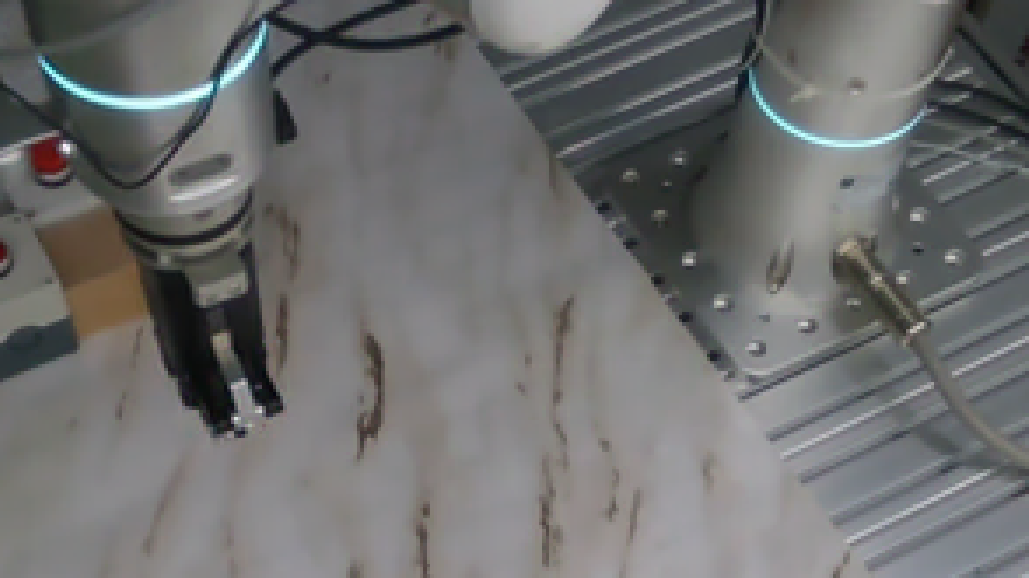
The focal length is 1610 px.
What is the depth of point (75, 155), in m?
0.72
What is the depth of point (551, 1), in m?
0.63
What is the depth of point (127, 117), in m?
0.68
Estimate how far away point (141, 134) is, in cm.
68.7
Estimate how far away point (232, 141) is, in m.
0.71
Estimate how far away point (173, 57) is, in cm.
65.3
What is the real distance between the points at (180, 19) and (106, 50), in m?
0.03
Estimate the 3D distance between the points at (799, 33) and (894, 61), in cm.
6.2
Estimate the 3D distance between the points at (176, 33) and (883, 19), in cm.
52.7
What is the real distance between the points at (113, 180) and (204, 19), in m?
0.10
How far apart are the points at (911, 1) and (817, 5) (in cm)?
5.9
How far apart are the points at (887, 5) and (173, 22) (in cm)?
52.4
